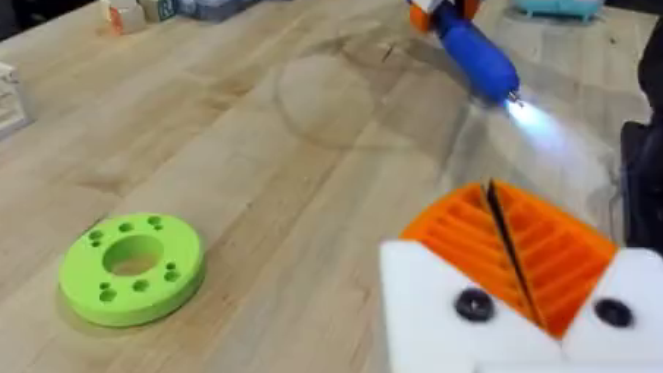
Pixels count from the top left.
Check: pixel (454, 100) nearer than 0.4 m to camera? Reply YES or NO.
NO
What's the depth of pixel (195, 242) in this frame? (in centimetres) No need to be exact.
37 cm
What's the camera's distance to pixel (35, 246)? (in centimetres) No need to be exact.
39 cm
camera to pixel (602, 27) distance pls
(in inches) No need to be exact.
30 in
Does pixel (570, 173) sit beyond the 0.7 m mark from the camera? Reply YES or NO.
NO
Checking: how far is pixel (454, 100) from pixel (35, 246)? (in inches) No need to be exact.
16 in
